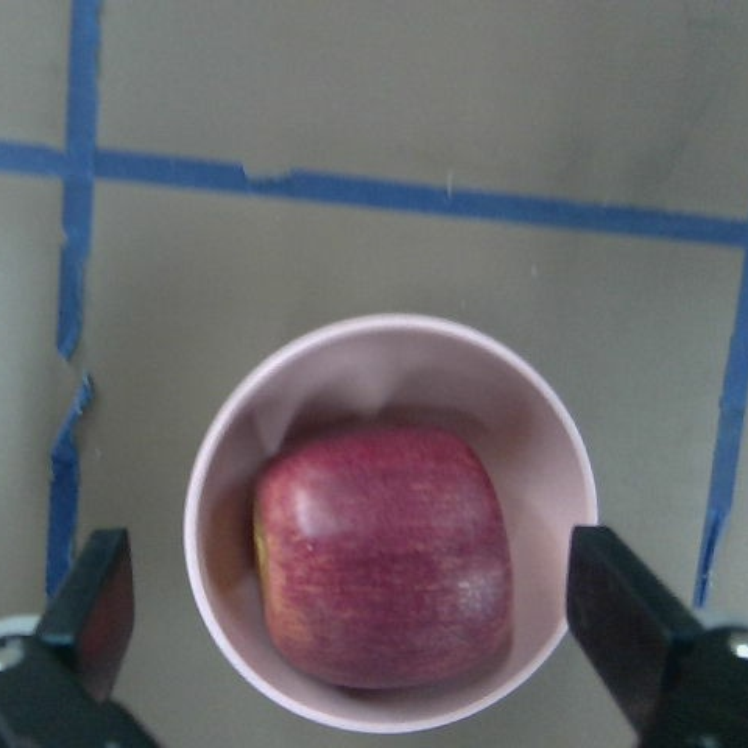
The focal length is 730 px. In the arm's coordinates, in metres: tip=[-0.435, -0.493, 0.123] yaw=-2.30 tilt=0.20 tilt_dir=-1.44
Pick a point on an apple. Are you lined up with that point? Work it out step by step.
Apple: pixel (384, 555)
Spot straight below the gripper: (315, 495)
Error right in the picture ≈ 0.018 m
Error up in the picture ≈ -0.016 m
Picture right, in the arm's axes = (cos(yaw), sin(yaw)) = (cos(-2.30), sin(-2.30)) = (-0.666, -0.746)
Picture up, in the arm's axes = (-sin(yaw), cos(yaw)) = (0.746, -0.666)
Move = error right · picture right + error up · picture up = 0.018 · (-0.666, -0.746) + (-0.016) · (0.746, -0.666) = (-0.024, -0.003) m
Target = tip + move = (-0.435, -0.493) + (-0.024, -0.003) = (-0.459, -0.496) m
Distance to move = √((-0.024)² + (-0.003)²) = 0.024 m
Lined up (within 0.02 m)? 0.024 ≥ 0.02, so no
